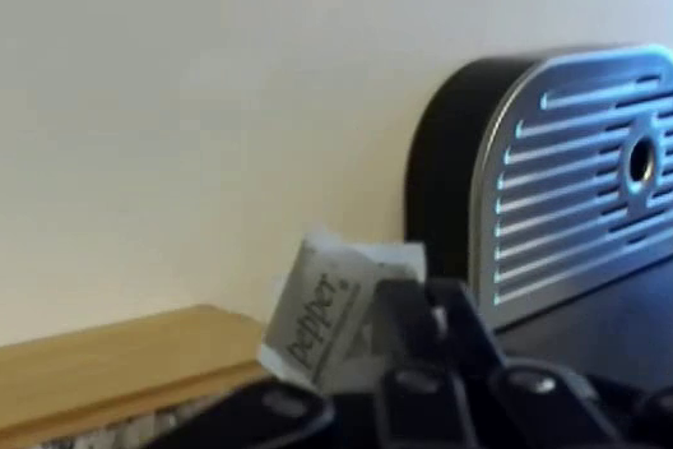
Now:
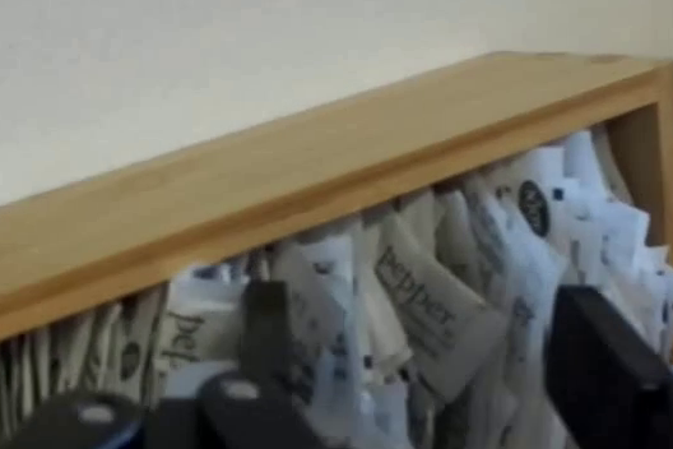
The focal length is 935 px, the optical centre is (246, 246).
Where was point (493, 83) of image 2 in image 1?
[200, 332]
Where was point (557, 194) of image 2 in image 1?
hidden
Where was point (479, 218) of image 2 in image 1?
hidden
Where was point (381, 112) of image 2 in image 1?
[123, 345]
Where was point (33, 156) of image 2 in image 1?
out of view
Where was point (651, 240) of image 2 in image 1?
out of view
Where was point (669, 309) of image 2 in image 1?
out of view
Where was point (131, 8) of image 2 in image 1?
out of view
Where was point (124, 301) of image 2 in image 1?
out of view
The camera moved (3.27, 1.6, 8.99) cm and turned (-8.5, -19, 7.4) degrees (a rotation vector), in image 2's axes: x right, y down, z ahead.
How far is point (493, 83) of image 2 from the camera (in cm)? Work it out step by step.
In image 1: (200, 332)
Lens distortion: small
With the camera's turn undone = (200, 332) rotated by (8.5, 19, -7.4) degrees = (520, 177)
Disparity in y = 177 − 83 = 94 px
Pixels from centre = 177 − 246 = -69 px
Depth = (focal length × move down − pixels from centre × move ahead) ÷ disparity = (935 × 1.6 − (-69) × 8.99) ÷ 94 = (1496 − (-620.31)) ÷ 94 = 2116.31 ÷ 94 = 22.5 cm
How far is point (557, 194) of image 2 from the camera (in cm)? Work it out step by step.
In image 1: hidden, so can't triangulate
Estimated depth ≈ 19.4 cm
